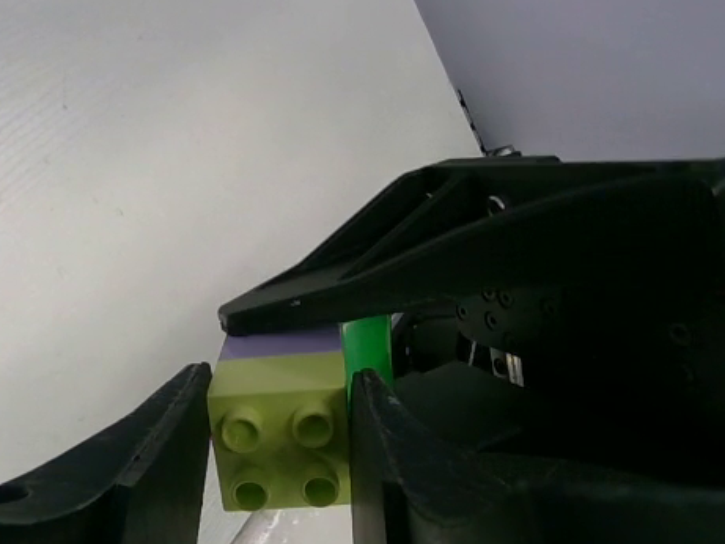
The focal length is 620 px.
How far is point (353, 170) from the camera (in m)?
0.529
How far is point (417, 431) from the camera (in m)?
0.101
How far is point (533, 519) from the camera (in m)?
0.037
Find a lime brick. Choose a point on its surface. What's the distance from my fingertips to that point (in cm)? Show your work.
Where the fingertips would meet: at (274, 381), depth ≈ 14.9 cm
Lime brick: at (280, 459), depth ≈ 13.6 cm
Forward = object depth - fingertip depth = 13.6 - 14.9 = -1.3 cm
Right of the fingertips ≈ 0.2 cm
Down from the fingertips ≈ 1.6 cm
Straight-line distance = √(forward² + right² + down²) = √((-1.3)² + 0.2² + 1.6²) = 2.1 cm
